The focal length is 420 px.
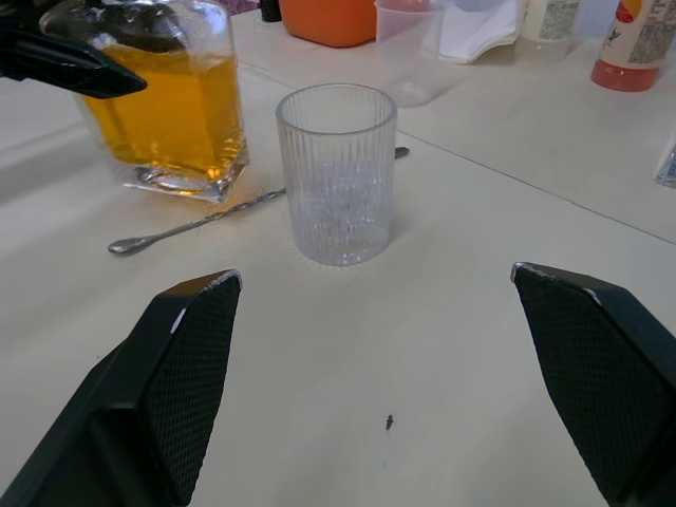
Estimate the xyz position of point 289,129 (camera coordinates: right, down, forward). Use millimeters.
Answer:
(-26, -63, 220)

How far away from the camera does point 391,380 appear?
0.688 feet

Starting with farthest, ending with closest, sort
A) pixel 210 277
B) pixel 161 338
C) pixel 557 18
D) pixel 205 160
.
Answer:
1. pixel 557 18
2. pixel 205 160
3. pixel 210 277
4. pixel 161 338

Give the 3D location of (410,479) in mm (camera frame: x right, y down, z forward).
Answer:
(30, 98, 175)

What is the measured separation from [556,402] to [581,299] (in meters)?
0.026

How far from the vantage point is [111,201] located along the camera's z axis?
328 mm

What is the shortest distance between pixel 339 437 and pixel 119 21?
25.4 cm

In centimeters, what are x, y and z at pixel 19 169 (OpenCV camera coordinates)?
(-28.6, -7.1, 36.6)

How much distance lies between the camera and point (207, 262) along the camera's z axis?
0.276 metres

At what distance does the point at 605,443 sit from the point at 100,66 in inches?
10.63

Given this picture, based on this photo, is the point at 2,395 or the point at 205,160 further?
the point at 205,160

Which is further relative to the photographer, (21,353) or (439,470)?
(21,353)

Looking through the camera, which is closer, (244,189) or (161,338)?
(161,338)

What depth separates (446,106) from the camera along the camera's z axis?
446 mm

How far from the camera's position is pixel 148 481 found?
61 millimetres

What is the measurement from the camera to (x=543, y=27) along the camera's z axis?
1.654 ft

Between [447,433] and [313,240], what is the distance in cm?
13.5

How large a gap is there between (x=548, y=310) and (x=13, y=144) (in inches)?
19.51

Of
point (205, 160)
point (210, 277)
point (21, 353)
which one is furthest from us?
point (205, 160)

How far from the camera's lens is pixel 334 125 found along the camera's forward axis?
26.6 centimetres

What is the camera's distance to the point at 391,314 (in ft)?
0.797

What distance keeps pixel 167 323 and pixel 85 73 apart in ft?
0.734

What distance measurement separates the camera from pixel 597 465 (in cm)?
7.3
